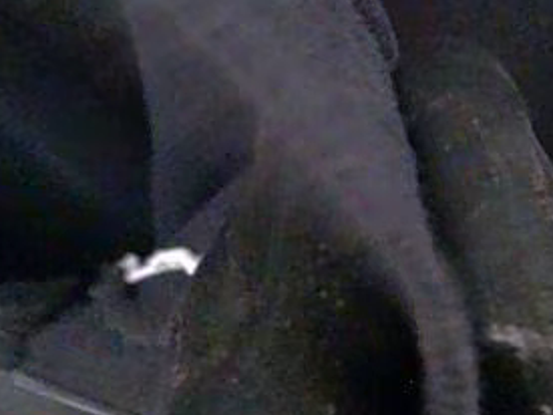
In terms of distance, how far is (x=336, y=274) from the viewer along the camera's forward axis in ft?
0.201

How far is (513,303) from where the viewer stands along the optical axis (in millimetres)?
59

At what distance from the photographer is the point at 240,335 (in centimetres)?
6.1

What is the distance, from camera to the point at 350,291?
0.061 m

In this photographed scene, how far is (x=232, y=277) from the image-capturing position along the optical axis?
0.066 metres

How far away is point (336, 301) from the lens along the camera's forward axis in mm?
60
